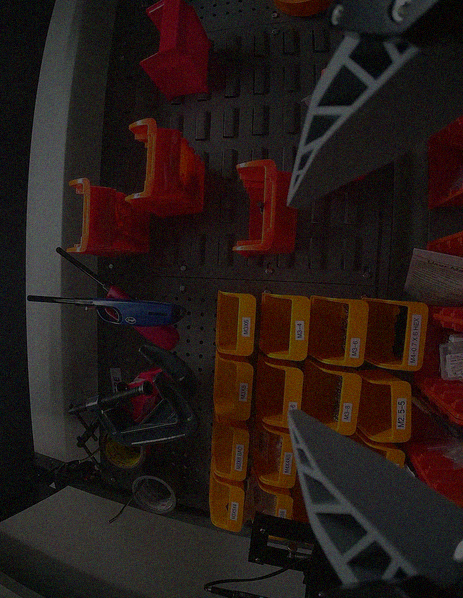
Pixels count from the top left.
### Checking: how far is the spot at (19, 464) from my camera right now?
approximately 59.9 cm

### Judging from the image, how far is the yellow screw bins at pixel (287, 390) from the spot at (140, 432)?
approximately 23.0 cm

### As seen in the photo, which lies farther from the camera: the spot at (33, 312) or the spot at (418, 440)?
the spot at (33, 312)

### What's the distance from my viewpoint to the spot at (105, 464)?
approximately 61.8 cm

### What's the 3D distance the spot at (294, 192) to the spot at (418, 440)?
approximately 47.7 cm

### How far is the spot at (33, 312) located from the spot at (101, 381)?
approximately 34.5 cm

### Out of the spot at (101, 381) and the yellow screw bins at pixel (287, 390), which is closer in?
the yellow screw bins at pixel (287, 390)

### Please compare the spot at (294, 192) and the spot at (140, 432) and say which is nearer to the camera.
the spot at (294, 192)

